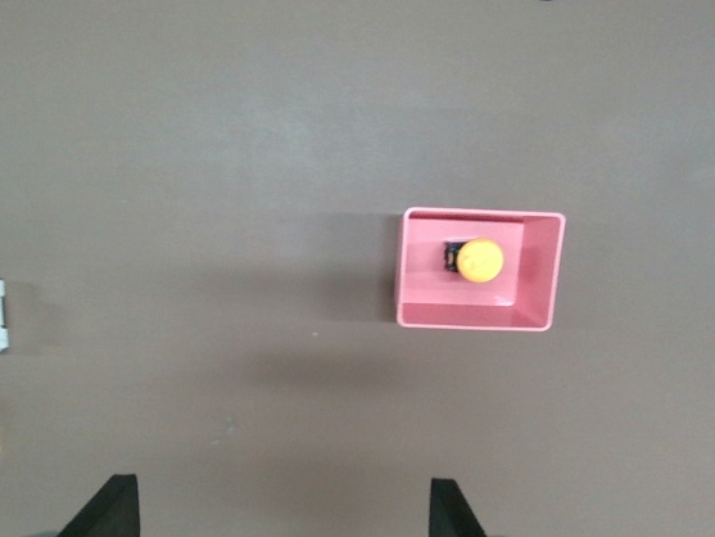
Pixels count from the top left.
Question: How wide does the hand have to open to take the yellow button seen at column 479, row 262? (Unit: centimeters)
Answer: Approximately 3.8 cm.

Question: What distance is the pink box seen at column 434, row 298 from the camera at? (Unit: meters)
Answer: 0.524 m from the camera.

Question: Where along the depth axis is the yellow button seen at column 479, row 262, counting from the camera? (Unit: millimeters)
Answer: Close to 431 mm.

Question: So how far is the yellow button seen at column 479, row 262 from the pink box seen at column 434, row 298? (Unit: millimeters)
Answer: Around 100 mm, point to point.

